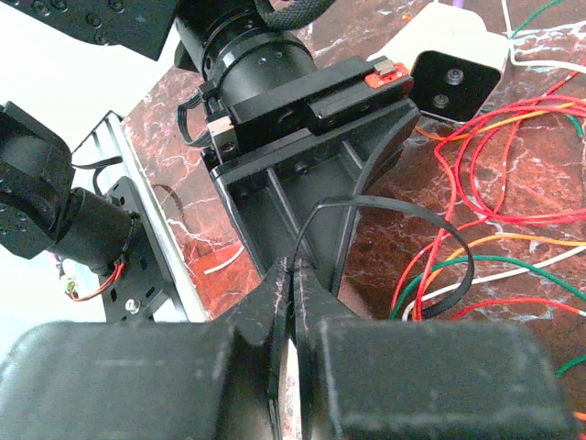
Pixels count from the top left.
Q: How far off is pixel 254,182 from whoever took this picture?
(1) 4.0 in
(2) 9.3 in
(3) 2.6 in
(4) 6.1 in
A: 4
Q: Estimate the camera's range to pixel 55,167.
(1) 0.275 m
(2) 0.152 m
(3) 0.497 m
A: 1
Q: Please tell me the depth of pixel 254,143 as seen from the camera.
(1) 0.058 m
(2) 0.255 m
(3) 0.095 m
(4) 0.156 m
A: 4
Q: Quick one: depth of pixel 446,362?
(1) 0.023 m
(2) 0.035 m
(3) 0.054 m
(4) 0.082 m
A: 2
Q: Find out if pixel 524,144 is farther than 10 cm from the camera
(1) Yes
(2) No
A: 1
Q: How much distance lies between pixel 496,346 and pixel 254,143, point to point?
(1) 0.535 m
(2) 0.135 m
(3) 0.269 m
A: 2
